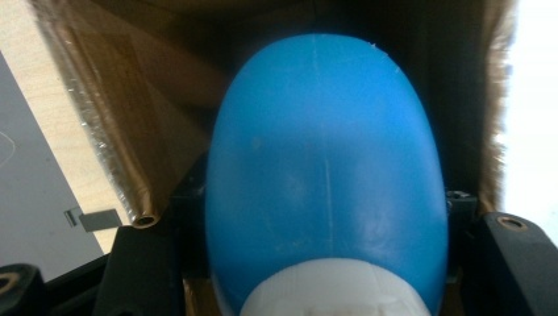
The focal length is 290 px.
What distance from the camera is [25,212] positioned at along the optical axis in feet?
3.65

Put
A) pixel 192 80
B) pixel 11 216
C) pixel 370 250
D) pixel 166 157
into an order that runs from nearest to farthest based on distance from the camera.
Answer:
pixel 370 250 → pixel 166 157 → pixel 192 80 → pixel 11 216

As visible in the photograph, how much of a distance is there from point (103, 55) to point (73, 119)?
0.767ft

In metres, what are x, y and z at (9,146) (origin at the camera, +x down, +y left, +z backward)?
(-0.042, 0.974, -1.025)

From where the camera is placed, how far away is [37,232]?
1141 mm

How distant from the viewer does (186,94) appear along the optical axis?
12.3cm

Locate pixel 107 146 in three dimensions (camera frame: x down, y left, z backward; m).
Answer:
(-0.003, 0.047, -0.077)

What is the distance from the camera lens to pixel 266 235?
64mm

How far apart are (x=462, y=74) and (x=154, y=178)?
8.7 centimetres

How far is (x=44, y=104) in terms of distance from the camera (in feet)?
0.86

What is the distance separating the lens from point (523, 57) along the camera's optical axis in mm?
205

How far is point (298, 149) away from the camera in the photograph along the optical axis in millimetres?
65

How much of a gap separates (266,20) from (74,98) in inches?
6.40

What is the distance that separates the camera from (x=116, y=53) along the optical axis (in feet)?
0.27

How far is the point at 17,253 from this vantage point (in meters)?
1.18

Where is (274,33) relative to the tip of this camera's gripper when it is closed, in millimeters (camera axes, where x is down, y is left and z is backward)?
(-98, 13, -93)

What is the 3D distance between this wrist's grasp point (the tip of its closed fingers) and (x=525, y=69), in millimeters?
207

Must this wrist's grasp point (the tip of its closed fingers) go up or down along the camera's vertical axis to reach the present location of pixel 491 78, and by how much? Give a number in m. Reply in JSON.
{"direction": "up", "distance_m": 0.023}

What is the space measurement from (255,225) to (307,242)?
0.01 m

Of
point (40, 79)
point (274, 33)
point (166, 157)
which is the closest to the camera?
point (166, 157)

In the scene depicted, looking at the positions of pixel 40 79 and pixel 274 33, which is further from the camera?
pixel 40 79

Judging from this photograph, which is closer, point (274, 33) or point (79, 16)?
point (79, 16)

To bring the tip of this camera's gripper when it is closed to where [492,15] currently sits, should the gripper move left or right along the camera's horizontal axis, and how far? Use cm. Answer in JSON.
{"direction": "right", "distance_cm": 3.2}

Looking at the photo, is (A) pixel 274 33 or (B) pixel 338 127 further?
(A) pixel 274 33

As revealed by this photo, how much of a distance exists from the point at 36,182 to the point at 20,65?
107.7cm

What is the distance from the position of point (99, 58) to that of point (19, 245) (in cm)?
154.8

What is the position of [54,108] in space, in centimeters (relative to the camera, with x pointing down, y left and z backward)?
(-4.6, 20.7, -26.1)
